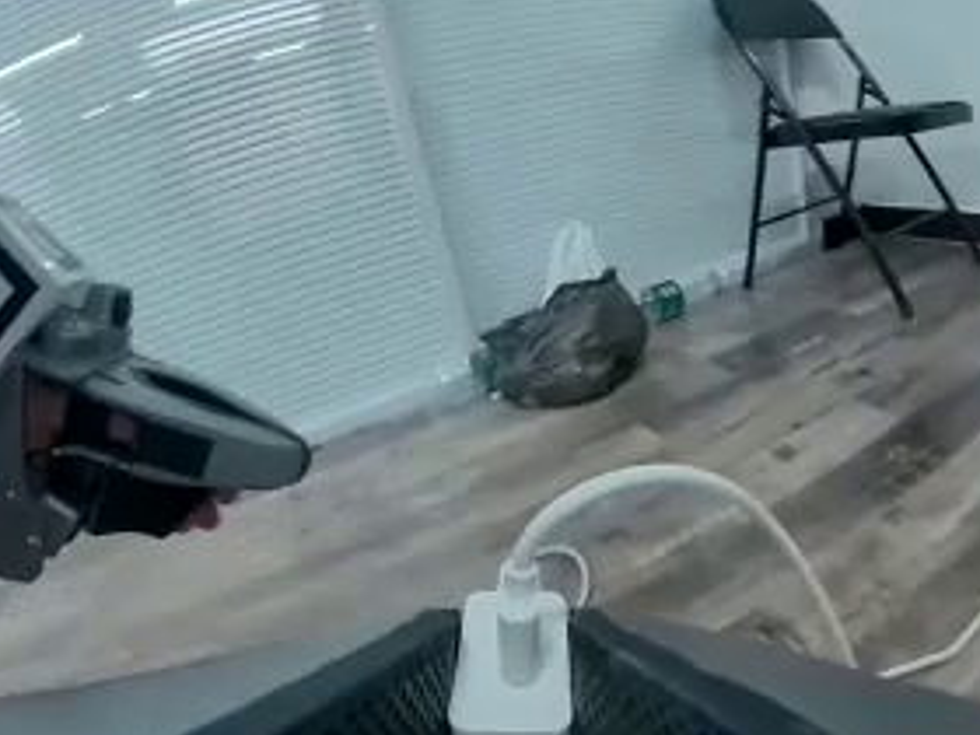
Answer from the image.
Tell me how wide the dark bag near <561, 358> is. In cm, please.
19.8 centimeters.
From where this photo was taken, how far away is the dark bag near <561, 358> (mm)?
998 millimeters.
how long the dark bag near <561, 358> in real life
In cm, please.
32.5 centimeters.
